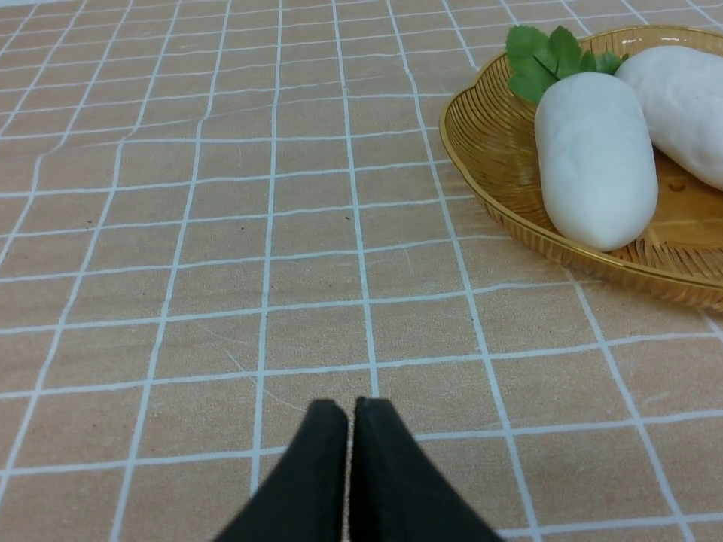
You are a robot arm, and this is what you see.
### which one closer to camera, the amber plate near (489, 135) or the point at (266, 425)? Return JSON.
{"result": "point at (266, 425)"}

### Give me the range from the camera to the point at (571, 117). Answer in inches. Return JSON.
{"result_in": 13.1}

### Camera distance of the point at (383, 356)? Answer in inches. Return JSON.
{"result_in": 11.4}

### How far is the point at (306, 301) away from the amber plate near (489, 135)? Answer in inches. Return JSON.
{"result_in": 6.1}

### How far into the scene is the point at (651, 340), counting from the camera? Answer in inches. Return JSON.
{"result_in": 11.3}

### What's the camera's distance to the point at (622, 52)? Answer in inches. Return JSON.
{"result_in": 16.7}

